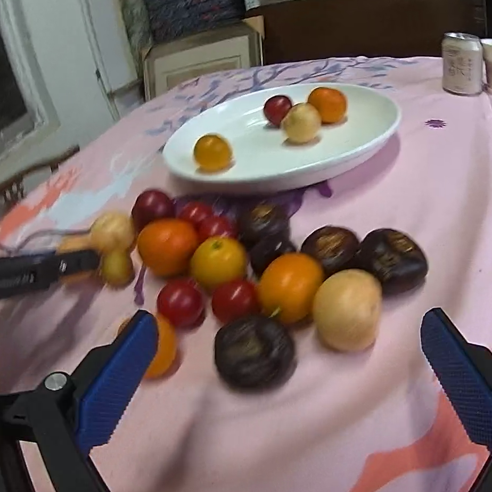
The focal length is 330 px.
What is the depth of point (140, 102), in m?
1.491
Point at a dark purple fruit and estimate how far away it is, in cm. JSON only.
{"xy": [387, 254], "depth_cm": 17.9}
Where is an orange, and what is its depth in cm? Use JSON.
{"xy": [289, 283], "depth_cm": 16.8}
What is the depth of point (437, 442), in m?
0.108
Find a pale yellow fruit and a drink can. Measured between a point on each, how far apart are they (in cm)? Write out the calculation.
Pale yellow fruit: at (346, 307), depth ≈ 15.1 cm
Drink can: at (461, 50), depth ≈ 37.9 cm
Gap across the image ≈ 36.0 cm
Depth gap = 37.9 - 15.1 = 22.8 cm
Distance = √(gap across the image² + depth gap²) = √(36.0² + 22.8²) = 42.6 cm
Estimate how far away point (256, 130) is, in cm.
39.7
